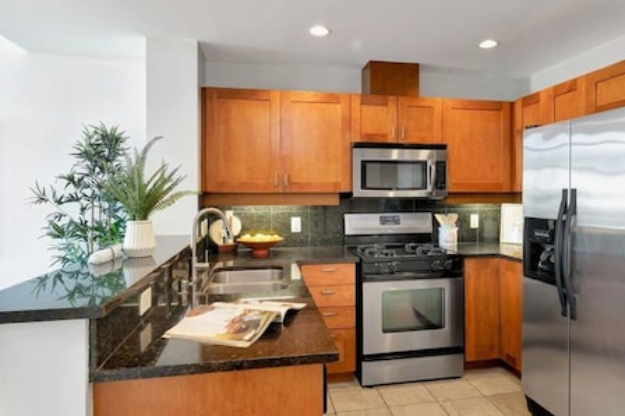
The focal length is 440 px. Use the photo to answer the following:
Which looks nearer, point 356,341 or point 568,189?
point 568,189

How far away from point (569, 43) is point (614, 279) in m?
1.93

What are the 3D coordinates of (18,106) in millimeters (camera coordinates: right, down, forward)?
(-2166, -749, 3478)

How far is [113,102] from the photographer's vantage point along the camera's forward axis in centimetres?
359

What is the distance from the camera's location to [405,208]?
3840mm

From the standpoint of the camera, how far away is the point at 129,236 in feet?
6.51

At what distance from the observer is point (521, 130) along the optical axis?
11.7 ft

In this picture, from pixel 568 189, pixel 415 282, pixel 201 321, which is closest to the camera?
pixel 201 321

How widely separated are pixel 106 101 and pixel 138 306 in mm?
2496

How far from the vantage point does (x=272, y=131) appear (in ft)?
11.2

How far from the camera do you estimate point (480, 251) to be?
11.2ft

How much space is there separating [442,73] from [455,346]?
2.32 metres

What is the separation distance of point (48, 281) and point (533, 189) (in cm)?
242

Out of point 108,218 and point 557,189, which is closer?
point 557,189

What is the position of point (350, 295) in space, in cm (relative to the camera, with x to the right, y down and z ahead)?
(28, 63, 318)

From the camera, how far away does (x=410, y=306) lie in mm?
3232

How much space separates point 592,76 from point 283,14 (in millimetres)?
2021

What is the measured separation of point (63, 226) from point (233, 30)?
184 cm

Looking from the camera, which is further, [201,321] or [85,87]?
[85,87]

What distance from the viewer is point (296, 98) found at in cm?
345

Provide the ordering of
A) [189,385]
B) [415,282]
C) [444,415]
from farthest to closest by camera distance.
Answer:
[415,282] > [444,415] > [189,385]

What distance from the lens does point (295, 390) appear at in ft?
4.20

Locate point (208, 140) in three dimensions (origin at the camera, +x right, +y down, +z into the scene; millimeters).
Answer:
(-759, -500, 3362)
